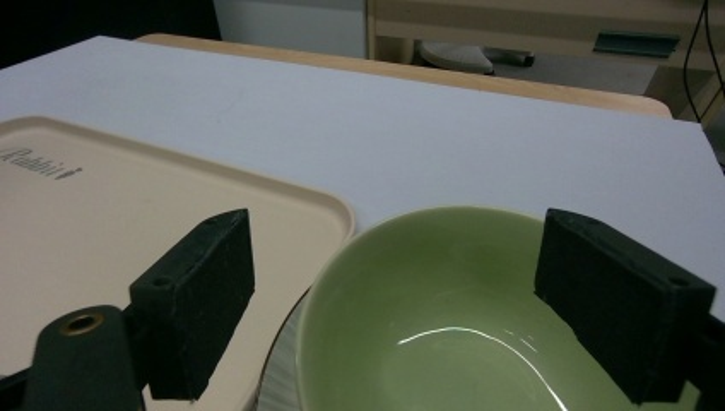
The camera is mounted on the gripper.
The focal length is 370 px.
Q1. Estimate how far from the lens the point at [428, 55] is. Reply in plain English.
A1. Somewhere near 70.5 in.

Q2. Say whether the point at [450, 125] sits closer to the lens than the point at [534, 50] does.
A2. Yes

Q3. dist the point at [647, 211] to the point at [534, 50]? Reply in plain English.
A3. Close to 44.3 in.

